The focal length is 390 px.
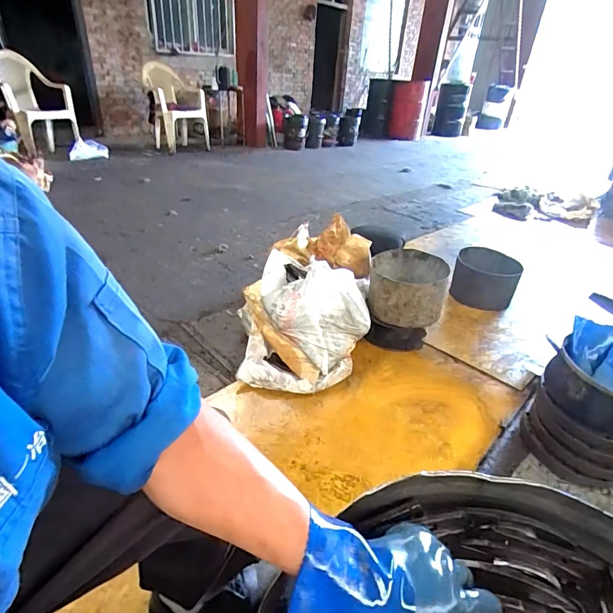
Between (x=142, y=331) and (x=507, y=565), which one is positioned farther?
(x=507, y=565)

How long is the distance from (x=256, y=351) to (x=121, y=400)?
1.01 meters

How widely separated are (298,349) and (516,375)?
0.76 metres

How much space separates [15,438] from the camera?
9.48 inches

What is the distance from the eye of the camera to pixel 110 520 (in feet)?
1.32

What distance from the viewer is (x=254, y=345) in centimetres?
132.7

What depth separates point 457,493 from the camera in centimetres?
55.3

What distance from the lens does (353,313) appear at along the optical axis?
55.96 inches

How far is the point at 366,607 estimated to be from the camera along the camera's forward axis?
1.211 ft

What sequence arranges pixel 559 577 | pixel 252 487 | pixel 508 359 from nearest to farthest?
pixel 252 487 < pixel 559 577 < pixel 508 359

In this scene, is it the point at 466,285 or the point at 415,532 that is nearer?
the point at 415,532

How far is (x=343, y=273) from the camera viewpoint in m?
1.48

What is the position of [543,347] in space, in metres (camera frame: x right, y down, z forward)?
(0.880, 0.153, 1.467)

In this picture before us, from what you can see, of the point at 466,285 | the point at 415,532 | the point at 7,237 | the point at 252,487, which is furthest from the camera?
the point at 466,285

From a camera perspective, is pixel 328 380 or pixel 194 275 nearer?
pixel 328 380

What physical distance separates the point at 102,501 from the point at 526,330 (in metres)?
1.62

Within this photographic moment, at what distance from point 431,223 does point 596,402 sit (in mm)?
2072

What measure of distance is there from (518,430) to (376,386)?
0.43 meters

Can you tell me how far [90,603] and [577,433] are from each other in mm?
1110

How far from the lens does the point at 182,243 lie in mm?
2170

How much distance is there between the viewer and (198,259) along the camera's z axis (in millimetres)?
2047

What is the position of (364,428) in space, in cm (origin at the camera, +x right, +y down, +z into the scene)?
(17.2, 36.4, 117.8)

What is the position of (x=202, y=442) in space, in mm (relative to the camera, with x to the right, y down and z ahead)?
(-97, 127, 368)
